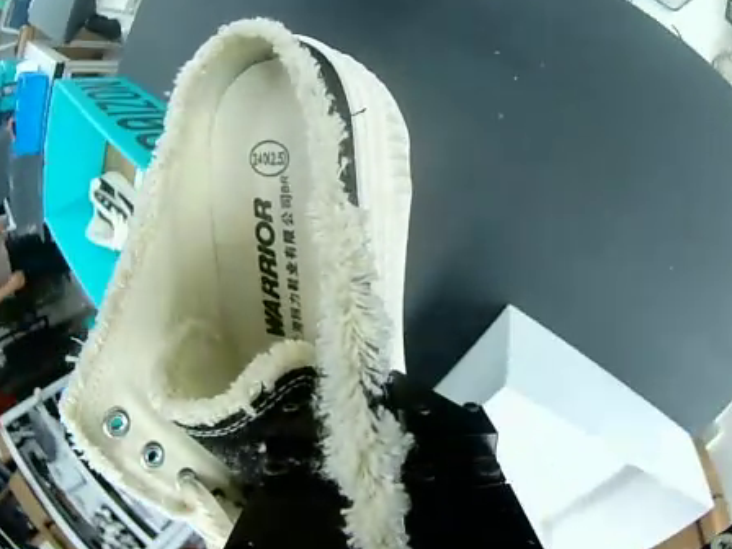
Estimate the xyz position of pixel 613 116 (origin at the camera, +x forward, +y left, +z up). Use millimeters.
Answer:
(238, -232, 145)

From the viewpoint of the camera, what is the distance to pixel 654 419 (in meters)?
0.276

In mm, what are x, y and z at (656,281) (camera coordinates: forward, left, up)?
(268, -303, -13)

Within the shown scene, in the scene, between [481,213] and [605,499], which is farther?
[605,499]

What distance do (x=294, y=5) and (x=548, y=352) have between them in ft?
1.543

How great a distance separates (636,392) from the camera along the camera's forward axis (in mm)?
310

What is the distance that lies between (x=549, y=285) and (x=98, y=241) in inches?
25.74

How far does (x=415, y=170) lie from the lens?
0.330 m

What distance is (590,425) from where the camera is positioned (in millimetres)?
217

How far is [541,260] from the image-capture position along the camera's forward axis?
31.3 cm

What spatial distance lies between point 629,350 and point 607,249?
128mm

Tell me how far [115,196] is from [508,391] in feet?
1.970

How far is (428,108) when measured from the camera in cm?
30.5

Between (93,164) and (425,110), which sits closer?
(425,110)

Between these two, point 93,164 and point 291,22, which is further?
point 93,164

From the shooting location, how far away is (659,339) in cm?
28.1

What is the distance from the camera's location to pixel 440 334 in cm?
38.3

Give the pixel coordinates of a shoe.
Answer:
[255,276]
